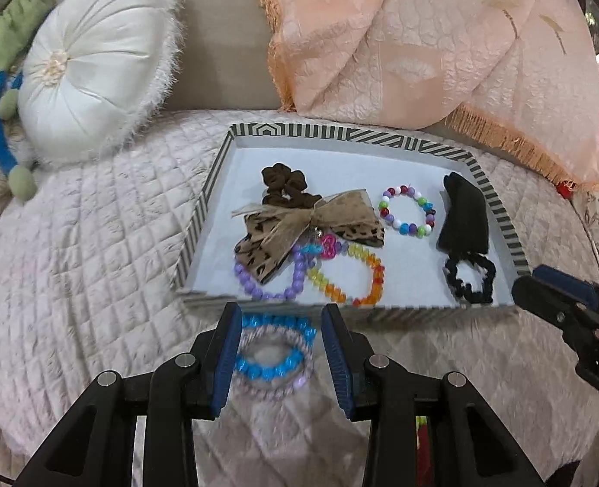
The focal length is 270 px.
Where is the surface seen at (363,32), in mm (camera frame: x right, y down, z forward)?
(97, -298, 284)

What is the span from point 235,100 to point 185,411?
50.2 cm

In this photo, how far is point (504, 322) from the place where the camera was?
200 mm

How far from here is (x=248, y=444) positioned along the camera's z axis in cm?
14.0

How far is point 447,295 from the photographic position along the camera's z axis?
0.217 m

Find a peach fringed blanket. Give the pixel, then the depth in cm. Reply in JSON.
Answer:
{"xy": [434, 52], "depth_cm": 28.2}

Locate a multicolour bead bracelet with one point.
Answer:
[406, 216]

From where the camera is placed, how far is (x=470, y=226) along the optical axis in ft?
0.750

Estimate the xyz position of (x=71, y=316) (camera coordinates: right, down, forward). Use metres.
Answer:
(-0.218, 0.070, 0.180)

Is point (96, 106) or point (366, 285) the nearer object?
point (366, 285)

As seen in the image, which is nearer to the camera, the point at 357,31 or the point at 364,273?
the point at 364,273

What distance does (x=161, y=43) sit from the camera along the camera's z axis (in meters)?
0.273

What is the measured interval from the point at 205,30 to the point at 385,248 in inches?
17.85

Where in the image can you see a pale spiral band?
(272,355)

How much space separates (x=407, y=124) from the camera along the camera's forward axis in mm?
375

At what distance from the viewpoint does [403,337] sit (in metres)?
0.195

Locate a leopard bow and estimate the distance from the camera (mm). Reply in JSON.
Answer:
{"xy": [286, 227], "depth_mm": 210}

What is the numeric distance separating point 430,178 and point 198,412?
34.8 centimetres

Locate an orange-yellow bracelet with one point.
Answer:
(369, 281)

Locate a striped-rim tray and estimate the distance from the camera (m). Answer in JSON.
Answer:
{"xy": [201, 208], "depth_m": 0.227}

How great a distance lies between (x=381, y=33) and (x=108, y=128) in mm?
431

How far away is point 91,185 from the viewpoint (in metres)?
0.292

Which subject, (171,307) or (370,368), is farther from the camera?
(171,307)
